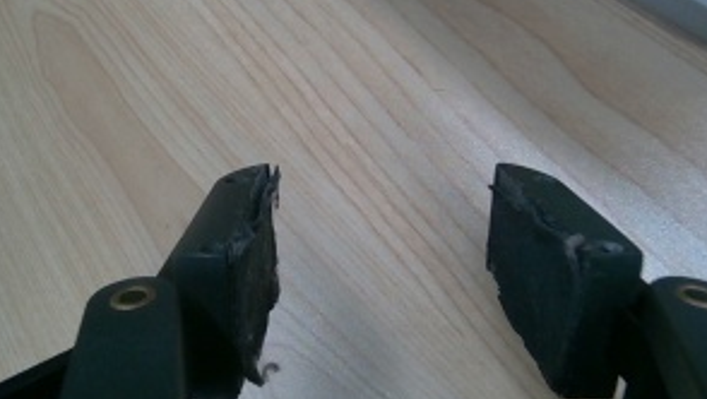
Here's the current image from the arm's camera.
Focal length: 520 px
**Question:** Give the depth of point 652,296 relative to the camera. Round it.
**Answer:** 7 cm.

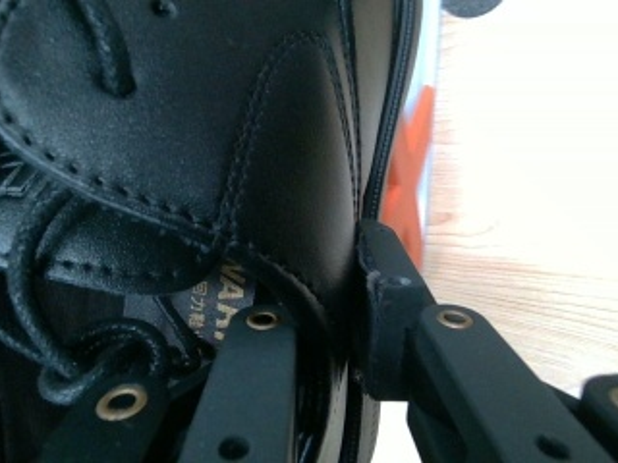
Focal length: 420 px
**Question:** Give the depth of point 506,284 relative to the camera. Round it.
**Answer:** 29 cm.

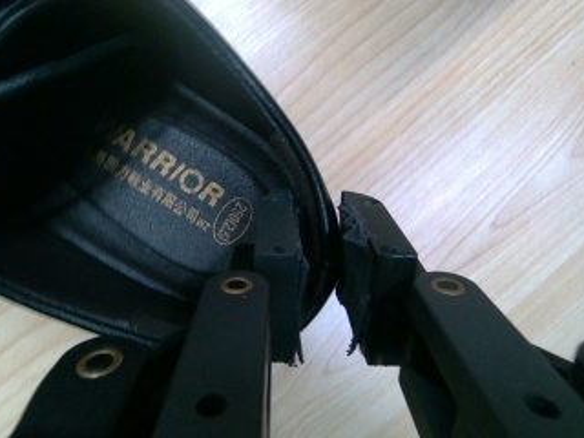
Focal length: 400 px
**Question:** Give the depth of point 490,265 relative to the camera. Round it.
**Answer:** 22 cm.

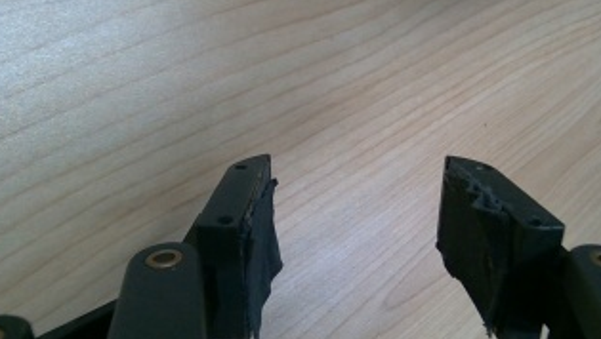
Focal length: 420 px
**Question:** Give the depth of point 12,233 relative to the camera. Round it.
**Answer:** 10 cm.

